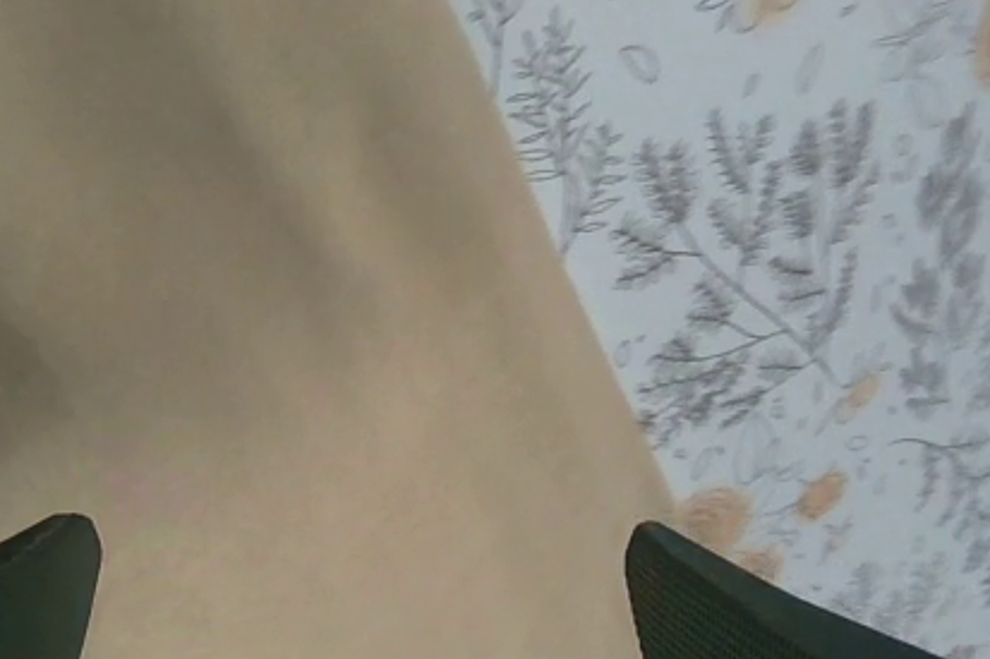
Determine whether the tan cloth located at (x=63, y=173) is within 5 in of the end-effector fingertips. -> Yes
